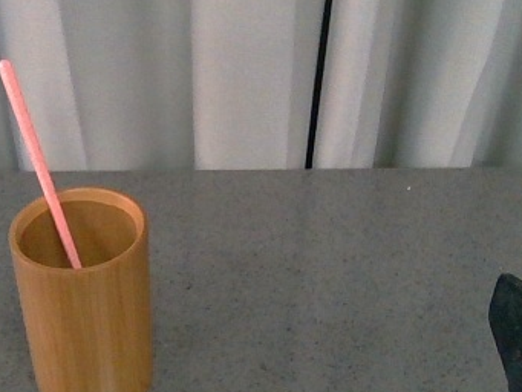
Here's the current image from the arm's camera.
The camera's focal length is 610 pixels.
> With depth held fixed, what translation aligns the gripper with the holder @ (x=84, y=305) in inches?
2.4in left / 6.8in down
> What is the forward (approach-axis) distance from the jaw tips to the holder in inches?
6.9in
